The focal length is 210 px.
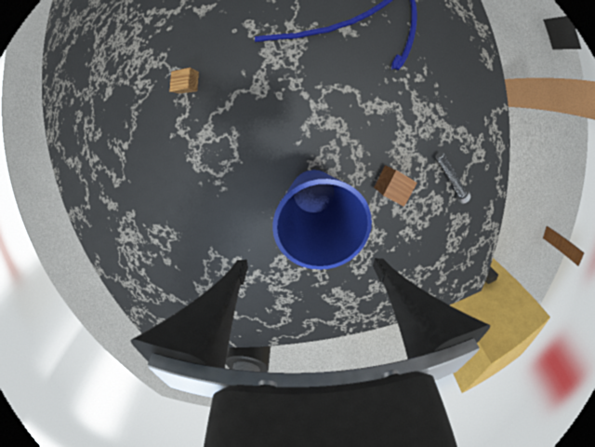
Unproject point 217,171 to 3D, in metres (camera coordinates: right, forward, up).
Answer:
(-0.085, 0.209, 0.055)

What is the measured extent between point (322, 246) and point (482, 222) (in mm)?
270

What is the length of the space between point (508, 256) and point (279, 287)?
2538 millimetres

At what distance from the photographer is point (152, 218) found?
23.1 centimetres

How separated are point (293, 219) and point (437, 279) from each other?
0.853 ft

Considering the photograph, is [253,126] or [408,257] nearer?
[253,126]

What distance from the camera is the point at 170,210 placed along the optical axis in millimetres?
227

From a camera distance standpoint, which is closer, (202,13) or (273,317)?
(202,13)

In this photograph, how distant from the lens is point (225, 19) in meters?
0.137

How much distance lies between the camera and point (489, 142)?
0.185 metres

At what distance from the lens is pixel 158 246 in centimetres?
24.9

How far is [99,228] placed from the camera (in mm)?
237

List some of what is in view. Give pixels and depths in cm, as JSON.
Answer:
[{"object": "block", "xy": [395, 185], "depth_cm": 18.8}, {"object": "bolt", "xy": [461, 193], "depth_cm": 20.4}, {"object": "cup", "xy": [321, 222], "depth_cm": 20.7}]

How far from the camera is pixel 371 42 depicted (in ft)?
0.492

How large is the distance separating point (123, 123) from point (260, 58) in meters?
0.184

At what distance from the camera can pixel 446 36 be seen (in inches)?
5.25

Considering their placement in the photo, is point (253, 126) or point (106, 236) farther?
point (106, 236)

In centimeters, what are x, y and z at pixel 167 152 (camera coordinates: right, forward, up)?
(-14.6, 19.7, 8.0)
